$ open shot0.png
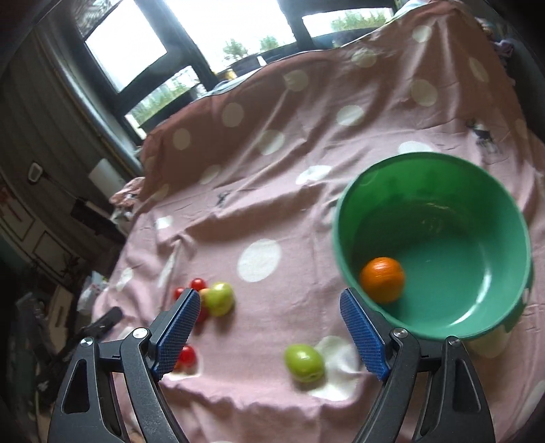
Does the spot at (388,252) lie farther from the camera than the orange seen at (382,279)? Yes
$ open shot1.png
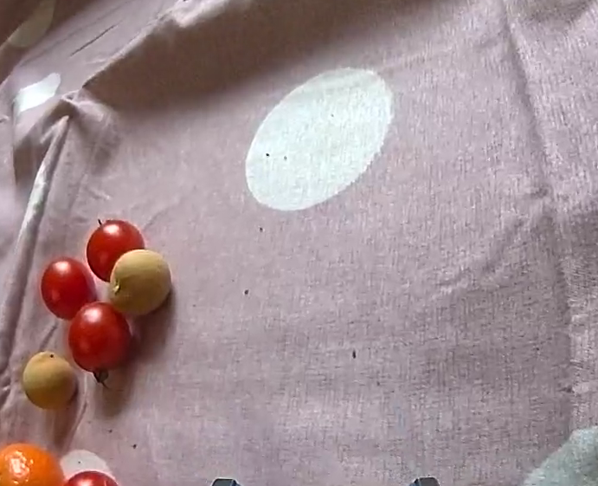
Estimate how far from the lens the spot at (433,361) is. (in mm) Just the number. 139
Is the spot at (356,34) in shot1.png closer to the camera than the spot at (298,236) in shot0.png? Yes
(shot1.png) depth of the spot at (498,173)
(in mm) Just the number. 146
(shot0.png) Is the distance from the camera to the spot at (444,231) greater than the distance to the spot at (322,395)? Yes
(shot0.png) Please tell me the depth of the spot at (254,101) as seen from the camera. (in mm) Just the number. 474
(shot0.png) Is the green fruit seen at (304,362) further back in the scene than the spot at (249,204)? No
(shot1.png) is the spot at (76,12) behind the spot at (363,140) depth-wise Yes
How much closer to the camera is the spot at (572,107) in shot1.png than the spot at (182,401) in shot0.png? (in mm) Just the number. 50
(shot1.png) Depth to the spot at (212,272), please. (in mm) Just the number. 206
